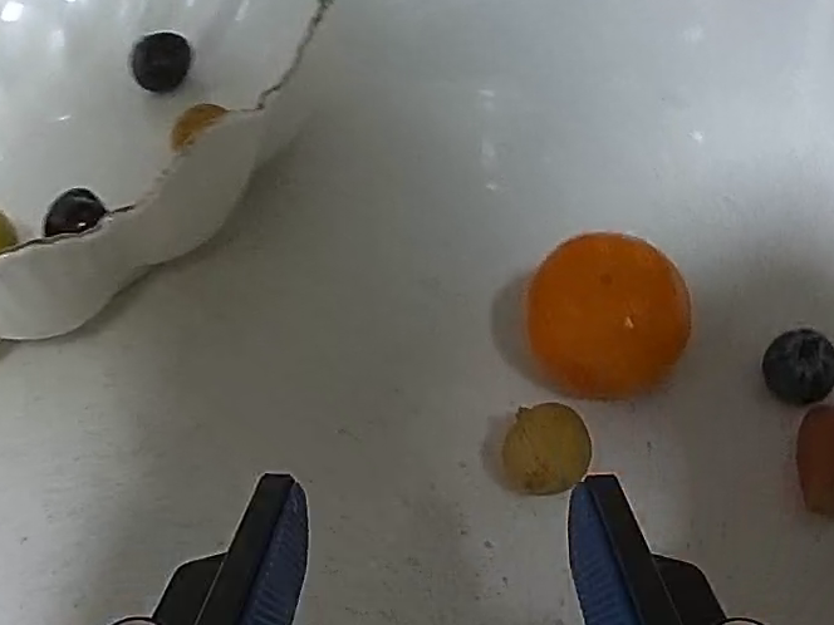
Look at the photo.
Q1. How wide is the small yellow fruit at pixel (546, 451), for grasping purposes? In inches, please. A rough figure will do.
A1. Around 1 in across.

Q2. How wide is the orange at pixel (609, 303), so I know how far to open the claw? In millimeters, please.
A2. Close to 44 mm.

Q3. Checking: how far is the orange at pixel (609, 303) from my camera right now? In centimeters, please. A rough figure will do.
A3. Its depth is about 19 cm.

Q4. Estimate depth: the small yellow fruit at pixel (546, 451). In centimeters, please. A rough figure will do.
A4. 18 cm or so.

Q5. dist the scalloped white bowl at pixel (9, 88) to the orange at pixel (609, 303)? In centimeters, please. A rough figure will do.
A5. Estimated: 33 cm.

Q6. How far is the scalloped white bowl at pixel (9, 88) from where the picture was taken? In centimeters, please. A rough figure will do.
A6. That's 35 cm.

